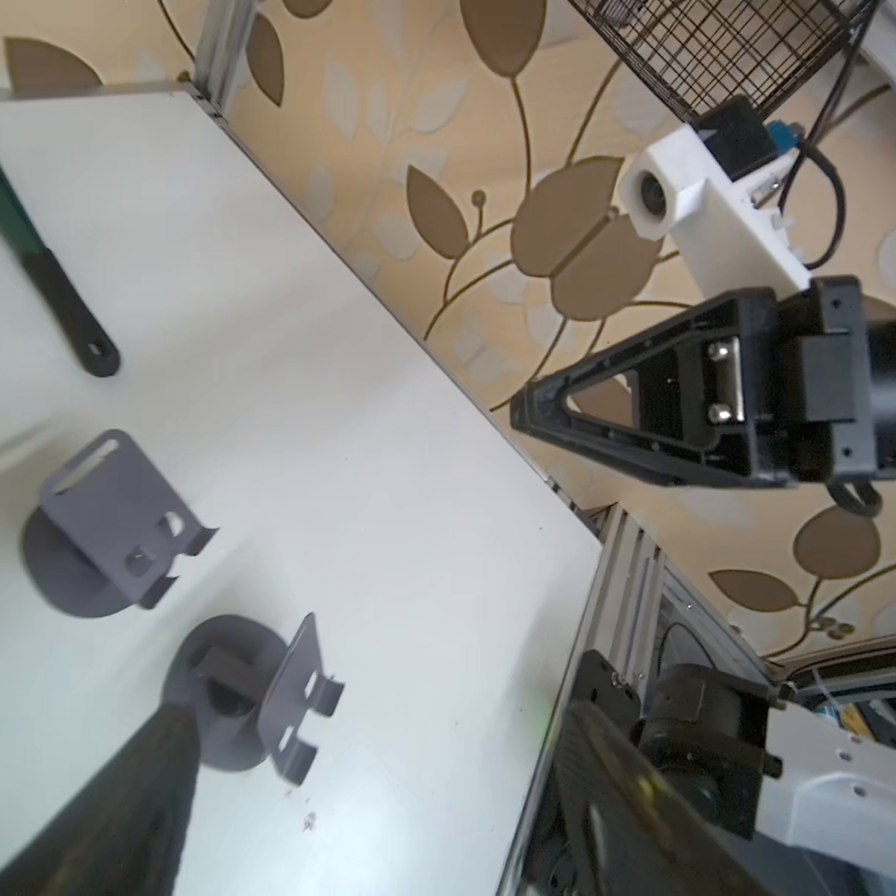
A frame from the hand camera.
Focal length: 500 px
Should you shift left or right to be lined up with the grey round-based metal phone stand at pixel <249, 682>?
Left for the grey round-based metal phone stand at pixel <249, 682>.
